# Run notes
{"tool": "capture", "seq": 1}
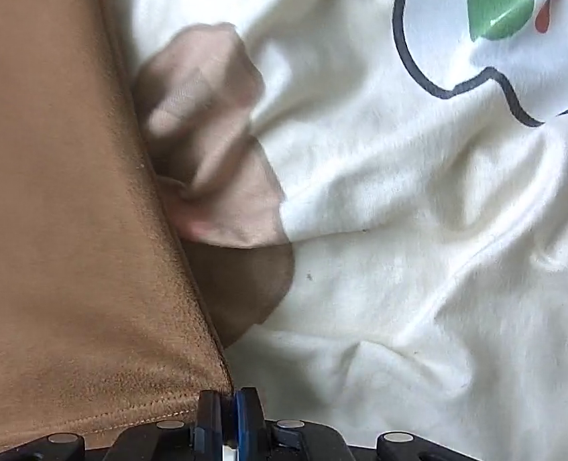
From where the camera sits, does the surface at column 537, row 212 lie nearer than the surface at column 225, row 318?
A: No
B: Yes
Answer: B
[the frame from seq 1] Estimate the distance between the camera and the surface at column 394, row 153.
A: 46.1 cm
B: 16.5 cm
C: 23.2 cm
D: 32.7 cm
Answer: B
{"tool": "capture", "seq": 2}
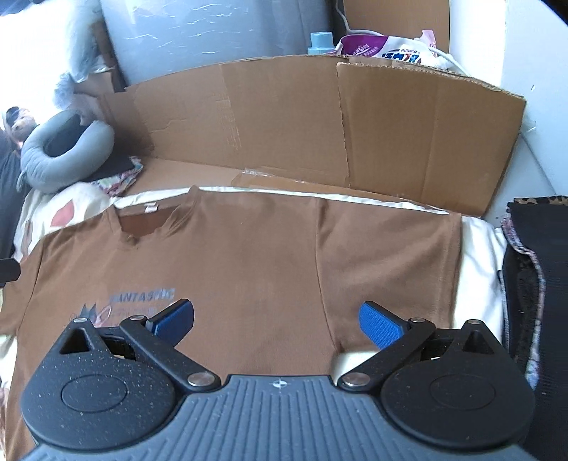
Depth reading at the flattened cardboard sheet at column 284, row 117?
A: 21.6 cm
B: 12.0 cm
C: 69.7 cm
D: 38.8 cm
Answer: D
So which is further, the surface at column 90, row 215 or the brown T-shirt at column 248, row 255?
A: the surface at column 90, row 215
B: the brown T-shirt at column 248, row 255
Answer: A
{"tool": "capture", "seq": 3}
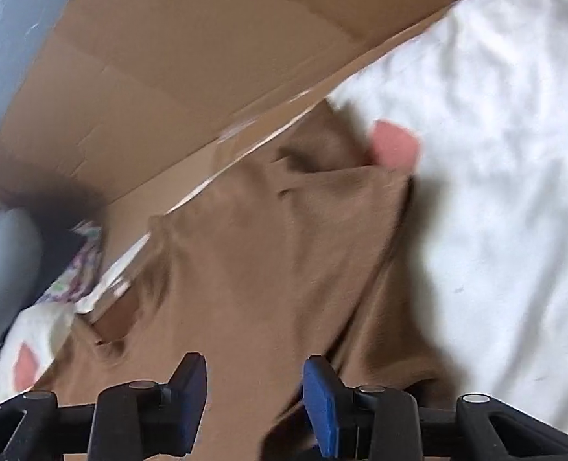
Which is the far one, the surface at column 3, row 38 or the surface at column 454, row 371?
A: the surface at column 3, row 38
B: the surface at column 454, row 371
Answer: A
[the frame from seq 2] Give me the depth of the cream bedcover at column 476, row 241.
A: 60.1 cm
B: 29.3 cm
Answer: B
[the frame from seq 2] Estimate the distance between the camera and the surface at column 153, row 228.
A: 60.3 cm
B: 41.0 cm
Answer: B
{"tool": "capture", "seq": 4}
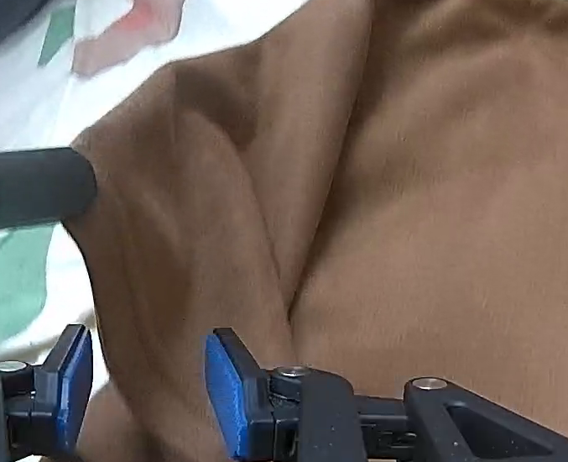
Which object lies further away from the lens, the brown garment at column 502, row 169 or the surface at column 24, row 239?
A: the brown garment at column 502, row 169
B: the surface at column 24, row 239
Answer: B
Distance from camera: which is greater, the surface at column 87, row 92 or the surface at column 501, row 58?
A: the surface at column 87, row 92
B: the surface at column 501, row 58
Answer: A
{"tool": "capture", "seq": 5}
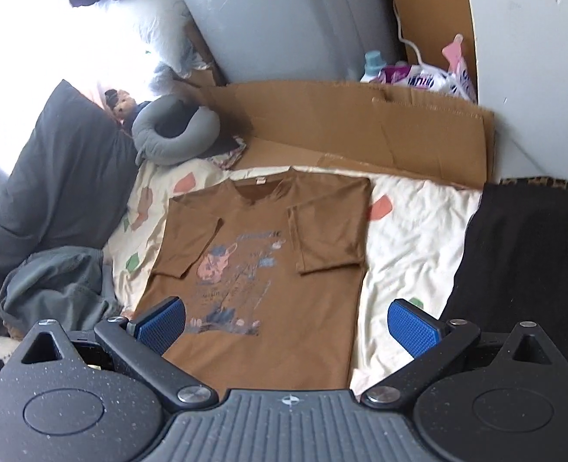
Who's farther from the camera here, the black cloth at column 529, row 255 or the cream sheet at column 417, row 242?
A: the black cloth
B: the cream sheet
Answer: B
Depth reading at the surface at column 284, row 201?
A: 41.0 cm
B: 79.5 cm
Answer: B
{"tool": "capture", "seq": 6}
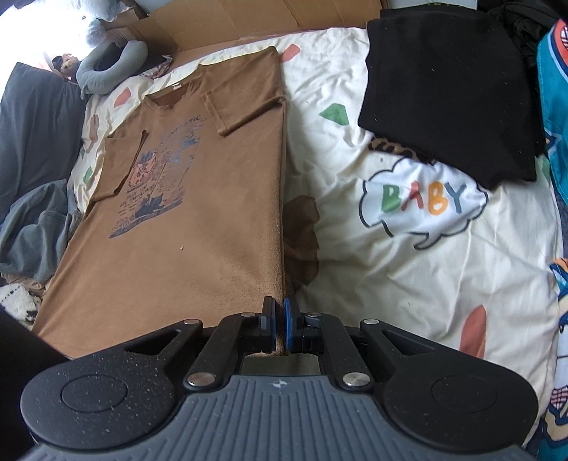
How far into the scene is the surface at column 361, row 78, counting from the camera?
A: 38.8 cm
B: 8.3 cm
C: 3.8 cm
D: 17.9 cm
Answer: A
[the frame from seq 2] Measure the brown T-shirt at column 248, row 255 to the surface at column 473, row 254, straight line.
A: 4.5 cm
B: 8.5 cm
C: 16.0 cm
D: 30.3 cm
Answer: D
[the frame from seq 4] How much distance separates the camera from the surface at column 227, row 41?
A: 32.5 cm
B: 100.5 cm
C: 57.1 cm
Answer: A
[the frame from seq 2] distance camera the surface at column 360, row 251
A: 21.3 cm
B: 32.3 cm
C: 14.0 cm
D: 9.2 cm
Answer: B
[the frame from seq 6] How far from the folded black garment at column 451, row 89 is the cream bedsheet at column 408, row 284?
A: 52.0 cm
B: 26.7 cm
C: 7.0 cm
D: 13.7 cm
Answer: B
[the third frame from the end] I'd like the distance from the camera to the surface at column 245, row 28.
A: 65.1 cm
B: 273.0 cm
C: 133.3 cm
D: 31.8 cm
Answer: D
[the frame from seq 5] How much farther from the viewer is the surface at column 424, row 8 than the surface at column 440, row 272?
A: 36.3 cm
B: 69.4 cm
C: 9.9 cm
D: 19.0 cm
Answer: C
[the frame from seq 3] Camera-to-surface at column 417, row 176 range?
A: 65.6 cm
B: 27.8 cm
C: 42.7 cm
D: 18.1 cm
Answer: B
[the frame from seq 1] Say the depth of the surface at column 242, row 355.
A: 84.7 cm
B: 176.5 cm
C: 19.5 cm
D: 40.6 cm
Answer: C
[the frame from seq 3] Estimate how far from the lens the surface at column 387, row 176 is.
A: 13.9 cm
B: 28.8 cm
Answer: B
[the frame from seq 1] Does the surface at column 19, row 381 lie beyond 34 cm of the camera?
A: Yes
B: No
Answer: B
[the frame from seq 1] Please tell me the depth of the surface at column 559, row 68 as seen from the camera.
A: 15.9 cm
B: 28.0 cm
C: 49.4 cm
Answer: A
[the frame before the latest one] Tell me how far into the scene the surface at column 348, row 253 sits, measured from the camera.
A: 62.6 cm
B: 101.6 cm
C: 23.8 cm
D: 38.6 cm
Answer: A
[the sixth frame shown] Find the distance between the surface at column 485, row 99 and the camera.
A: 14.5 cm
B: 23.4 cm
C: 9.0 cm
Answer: B
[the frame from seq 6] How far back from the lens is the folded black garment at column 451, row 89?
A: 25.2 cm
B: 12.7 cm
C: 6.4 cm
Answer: A
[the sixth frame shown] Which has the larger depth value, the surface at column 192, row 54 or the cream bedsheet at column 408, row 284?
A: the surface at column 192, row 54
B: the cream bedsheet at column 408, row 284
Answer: A
